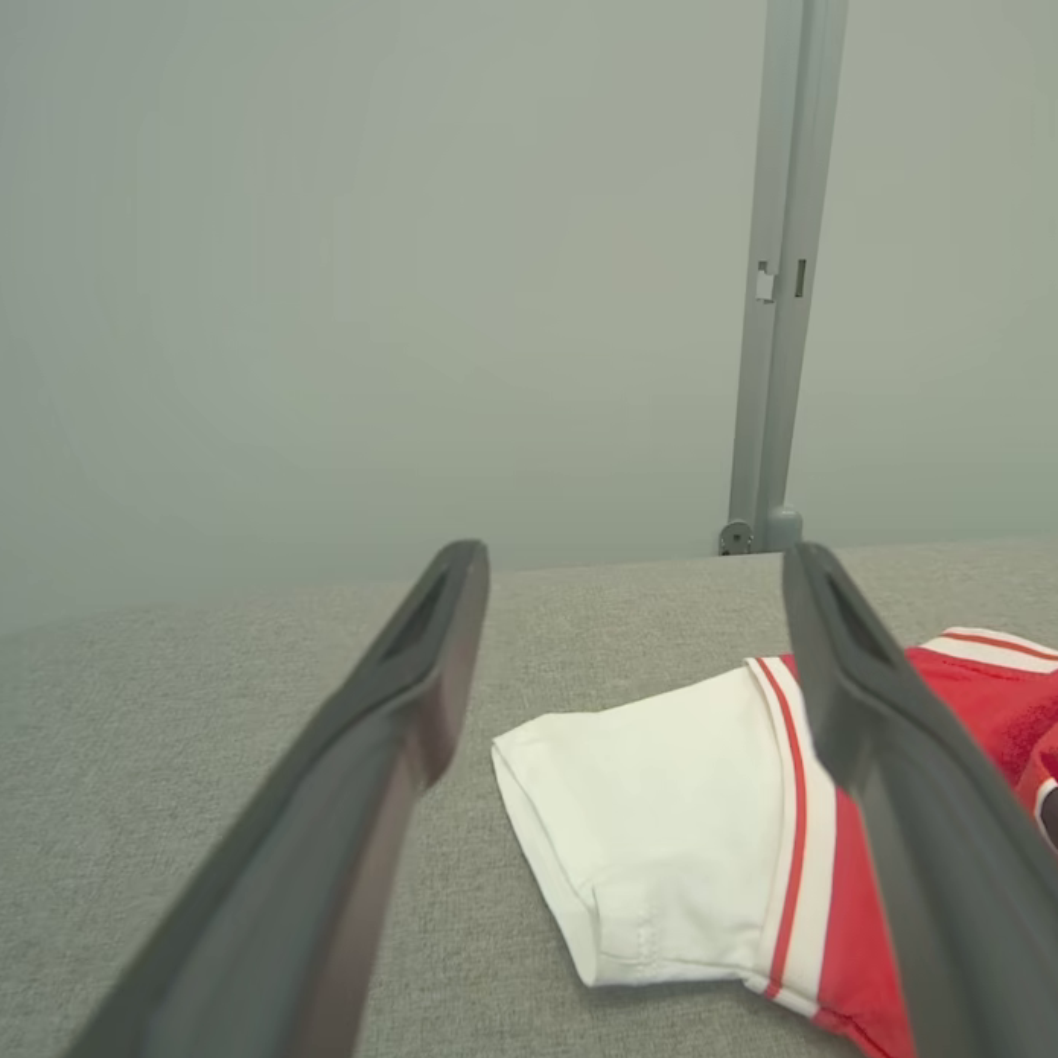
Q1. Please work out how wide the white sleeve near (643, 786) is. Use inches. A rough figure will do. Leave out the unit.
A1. 3

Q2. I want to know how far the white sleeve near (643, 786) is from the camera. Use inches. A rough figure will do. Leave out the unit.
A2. 11

